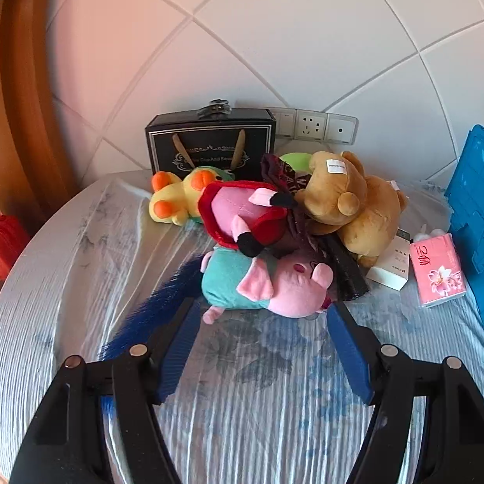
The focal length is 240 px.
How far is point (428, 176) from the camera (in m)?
0.63
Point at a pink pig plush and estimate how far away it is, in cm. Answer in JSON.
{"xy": [291, 286], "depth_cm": 29.1}
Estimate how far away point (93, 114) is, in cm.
47.7
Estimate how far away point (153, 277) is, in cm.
35.8
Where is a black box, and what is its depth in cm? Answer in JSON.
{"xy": [207, 133], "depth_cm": 43.5}
